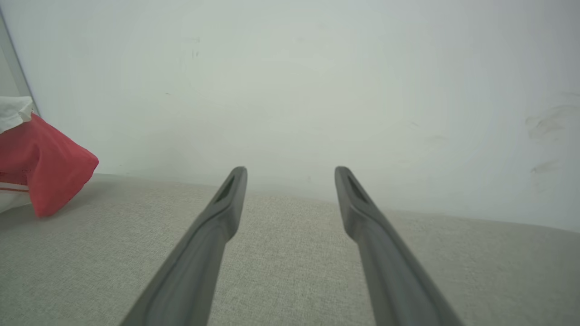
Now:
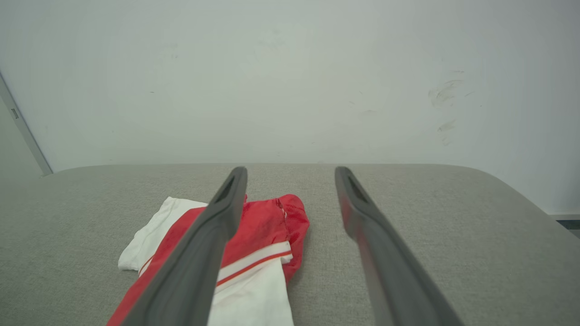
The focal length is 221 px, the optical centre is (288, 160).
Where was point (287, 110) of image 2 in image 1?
[324, 129]
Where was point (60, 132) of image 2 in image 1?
[72, 132]
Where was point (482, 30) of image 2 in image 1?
out of view
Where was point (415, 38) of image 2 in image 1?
[515, 45]
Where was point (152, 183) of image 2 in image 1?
[139, 217]
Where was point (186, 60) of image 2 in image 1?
[208, 61]
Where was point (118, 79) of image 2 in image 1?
[133, 78]
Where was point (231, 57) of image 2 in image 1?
[262, 59]
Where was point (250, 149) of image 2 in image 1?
[274, 172]
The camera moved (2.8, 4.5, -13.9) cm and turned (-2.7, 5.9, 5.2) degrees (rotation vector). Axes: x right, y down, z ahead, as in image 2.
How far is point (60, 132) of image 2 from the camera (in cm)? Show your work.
Match in image 1: (72, 132)
Lens distortion: too large to triangulate
Depth ≈ 79.9 cm
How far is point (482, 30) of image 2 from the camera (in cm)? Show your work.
Match in image 1: out of view, so can't triangulate
Depth ≈ 50.2 cm
